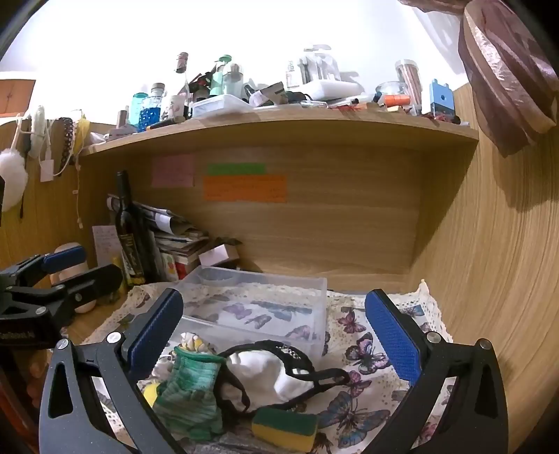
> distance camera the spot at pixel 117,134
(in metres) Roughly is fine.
Its depth is about 0.32 m.
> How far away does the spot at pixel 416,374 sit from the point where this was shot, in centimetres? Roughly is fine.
It's about 5 cm away.
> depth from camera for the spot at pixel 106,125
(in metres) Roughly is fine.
Its depth is about 0.39 m.
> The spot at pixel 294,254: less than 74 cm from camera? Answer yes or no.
Yes
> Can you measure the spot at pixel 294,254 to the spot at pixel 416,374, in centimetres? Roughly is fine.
I'd say 46 cm.
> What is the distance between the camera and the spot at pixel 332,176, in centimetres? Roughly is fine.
Depth: 45 cm.
